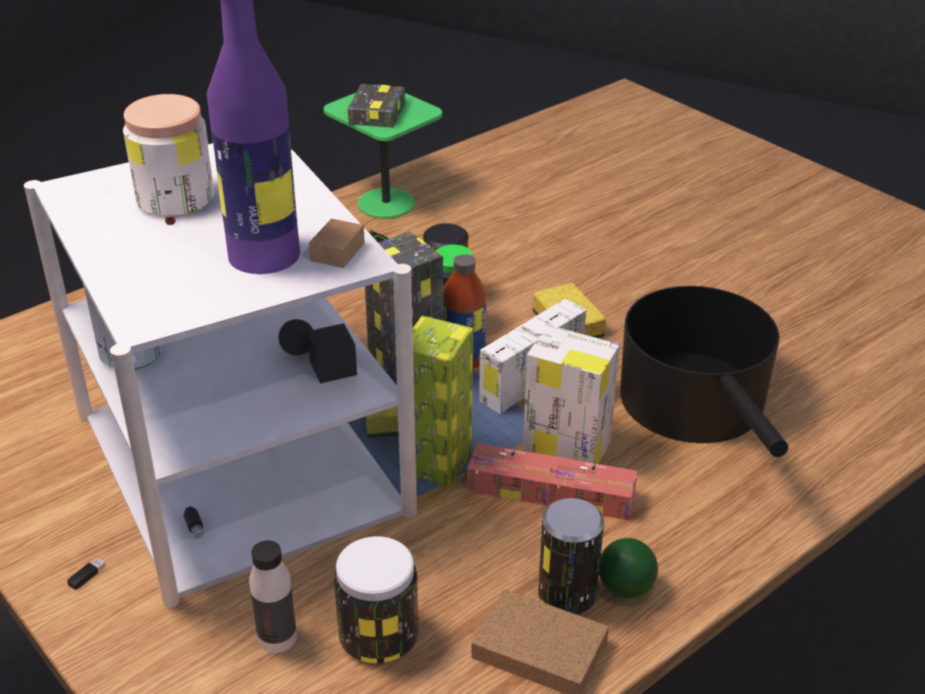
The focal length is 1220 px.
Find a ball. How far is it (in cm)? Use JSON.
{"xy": [294, 337], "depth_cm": 141.1}
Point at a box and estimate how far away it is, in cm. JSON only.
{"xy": [550, 480], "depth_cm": 147.5}
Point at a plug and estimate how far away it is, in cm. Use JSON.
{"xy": [193, 521], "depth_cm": 143.4}
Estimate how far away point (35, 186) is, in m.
1.414
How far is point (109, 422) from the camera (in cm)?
160.6
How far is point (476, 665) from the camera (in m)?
1.300
